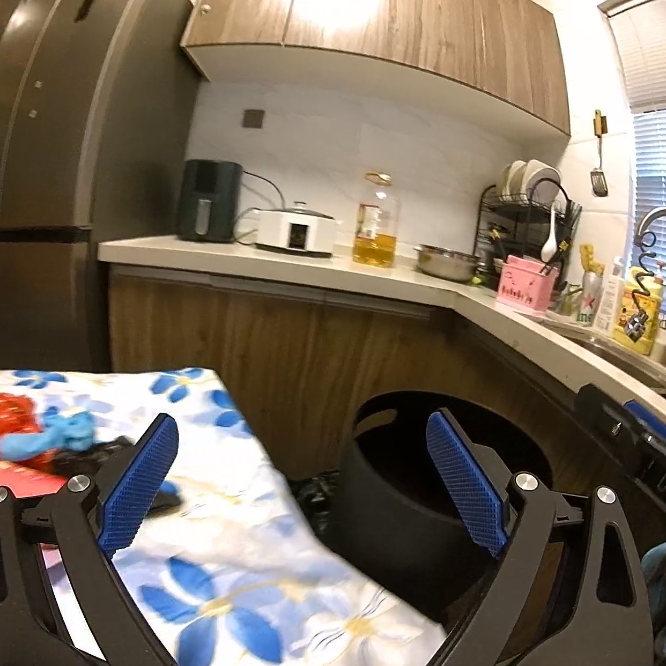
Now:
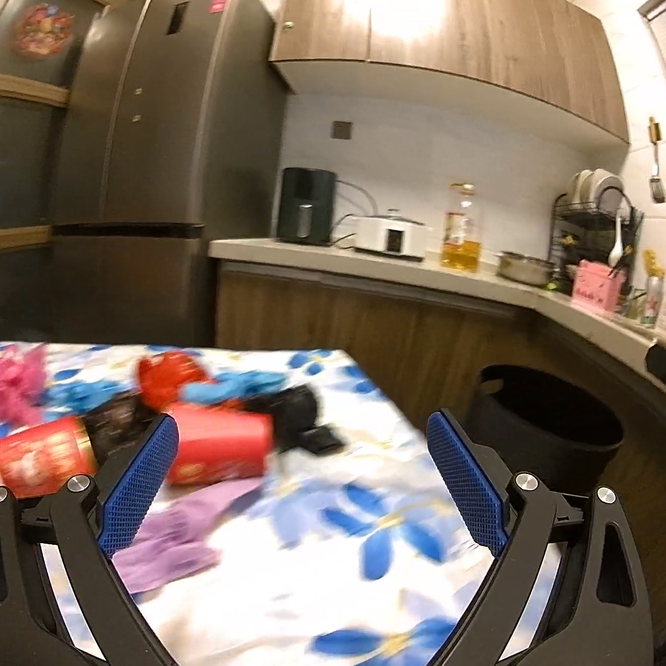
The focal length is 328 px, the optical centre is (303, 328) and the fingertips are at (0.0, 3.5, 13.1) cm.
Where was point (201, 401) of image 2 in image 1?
[12, 458]
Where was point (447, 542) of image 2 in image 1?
[289, 637]
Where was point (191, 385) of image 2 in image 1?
[10, 436]
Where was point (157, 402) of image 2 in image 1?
out of view
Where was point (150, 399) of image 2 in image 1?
out of view
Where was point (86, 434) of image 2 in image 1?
out of view
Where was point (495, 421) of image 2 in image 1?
[360, 472]
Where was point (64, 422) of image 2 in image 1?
out of view
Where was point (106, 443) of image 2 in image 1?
out of view
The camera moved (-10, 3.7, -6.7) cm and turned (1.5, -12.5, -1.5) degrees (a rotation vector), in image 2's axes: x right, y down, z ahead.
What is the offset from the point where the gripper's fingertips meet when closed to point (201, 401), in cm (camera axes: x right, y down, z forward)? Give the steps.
In image 1: (12, 458)
Lens distortion: too large to triangulate
Depth by eye ≈ 28.1 cm
Right of the camera ≈ -9.1 cm
Down from the camera ≈ 6.6 cm
From the fingertips = (right, down, depth) - fingertips = (-9.1, 6.6, 28.1) - (0.0, 3.5, 13.1) = (-9.1, 3.1, 15.0) cm
Would the fingertips close on that exact spot? no
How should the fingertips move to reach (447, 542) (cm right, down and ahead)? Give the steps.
In image 1: (289, 637)
Lens distortion: too large to triangulate
Depth by eye ≈ 20.6 cm
Right of the camera ≈ 11.8 cm
Down from the camera ≈ 17.6 cm
From the fingertips = (right, down, depth) - fingertips = (11.8, 17.6, 20.6) - (0.0, 3.5, 13.1) = (11.8, 14.1, 7.5) cm
Would the fingertips close on that exact spot? no
